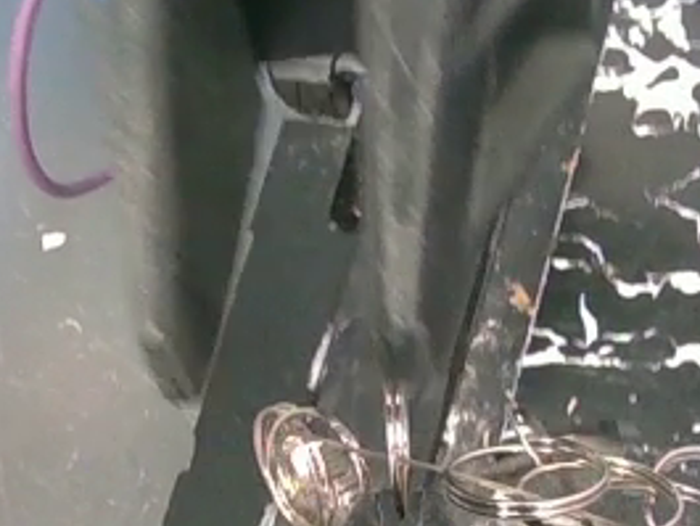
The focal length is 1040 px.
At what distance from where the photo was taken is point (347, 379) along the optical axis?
19.28 inches

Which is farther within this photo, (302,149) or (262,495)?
(302,149)

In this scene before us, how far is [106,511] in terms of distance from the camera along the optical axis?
51.0 cm

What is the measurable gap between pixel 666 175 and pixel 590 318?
0.075m

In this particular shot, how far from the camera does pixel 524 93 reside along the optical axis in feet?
0.516

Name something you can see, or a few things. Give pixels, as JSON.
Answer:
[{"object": "keyring", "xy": [585, 500]}]

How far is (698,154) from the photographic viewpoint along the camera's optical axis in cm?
46.6

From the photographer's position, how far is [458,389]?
1.555ft

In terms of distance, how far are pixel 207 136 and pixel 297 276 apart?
0.378 meters

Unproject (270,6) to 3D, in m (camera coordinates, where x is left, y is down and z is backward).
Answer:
(0.013, -0.043, -0.181)

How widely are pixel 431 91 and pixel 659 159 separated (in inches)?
14.91

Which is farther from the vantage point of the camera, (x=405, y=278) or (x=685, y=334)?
(x=685, y=334)

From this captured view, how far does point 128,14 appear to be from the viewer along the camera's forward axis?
0.421ft

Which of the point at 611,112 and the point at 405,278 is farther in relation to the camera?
the point at 611,112

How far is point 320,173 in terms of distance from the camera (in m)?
0.535

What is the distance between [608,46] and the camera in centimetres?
50.3

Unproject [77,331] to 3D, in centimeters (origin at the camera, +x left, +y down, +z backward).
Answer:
(14.3, 3.7, -55.5)

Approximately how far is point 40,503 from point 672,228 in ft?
1.106
